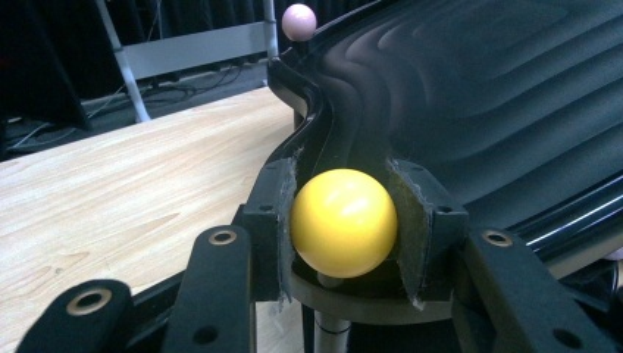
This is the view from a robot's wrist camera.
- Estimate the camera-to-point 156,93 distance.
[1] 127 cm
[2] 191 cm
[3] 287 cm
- 2
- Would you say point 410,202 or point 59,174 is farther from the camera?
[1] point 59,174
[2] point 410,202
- 1
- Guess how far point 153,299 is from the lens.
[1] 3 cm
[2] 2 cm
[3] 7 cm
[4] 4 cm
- 3
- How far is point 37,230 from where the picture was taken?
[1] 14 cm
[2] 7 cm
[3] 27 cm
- 3
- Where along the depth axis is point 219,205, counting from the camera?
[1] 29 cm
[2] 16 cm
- 1
